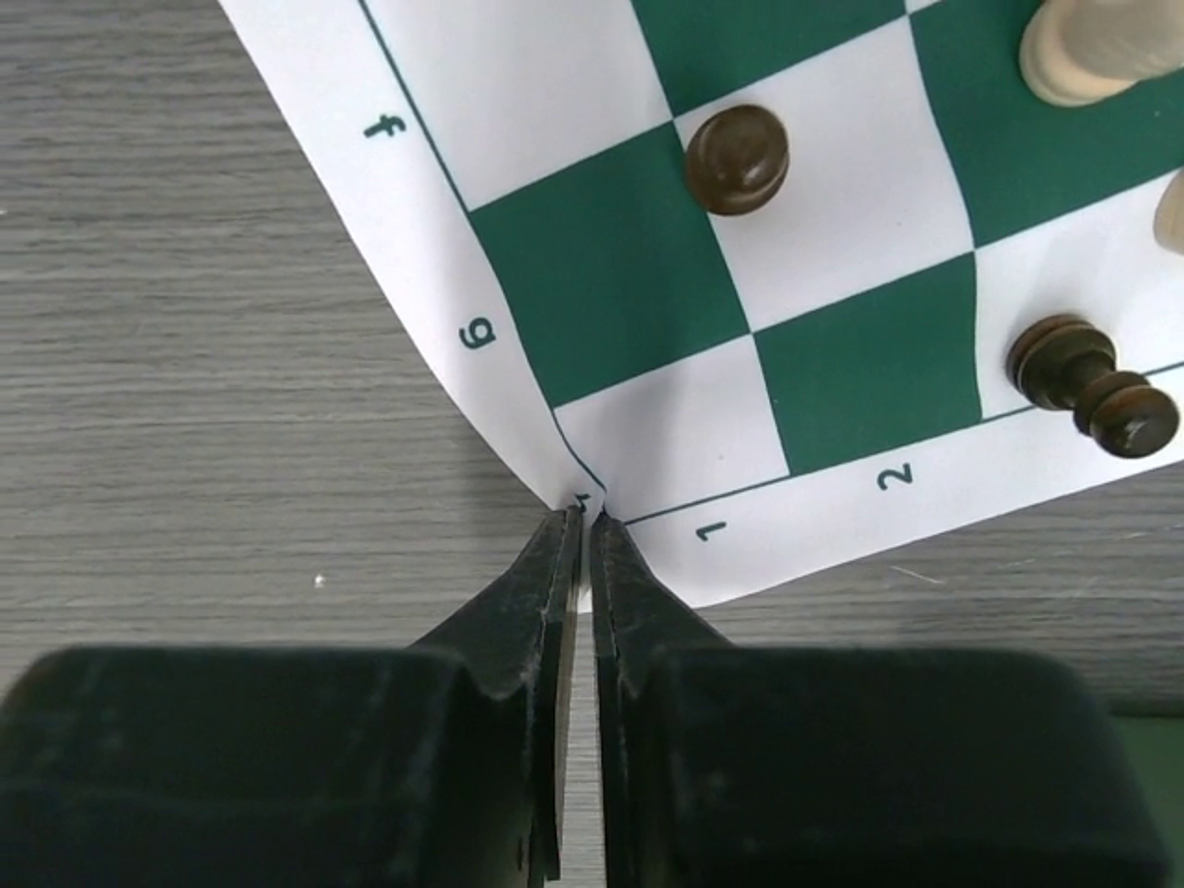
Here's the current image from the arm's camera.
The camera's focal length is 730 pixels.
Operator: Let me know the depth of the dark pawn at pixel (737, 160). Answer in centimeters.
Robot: That's 11.3 cm.
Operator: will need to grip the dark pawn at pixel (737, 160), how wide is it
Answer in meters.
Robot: I'd estimate 0.016 m.
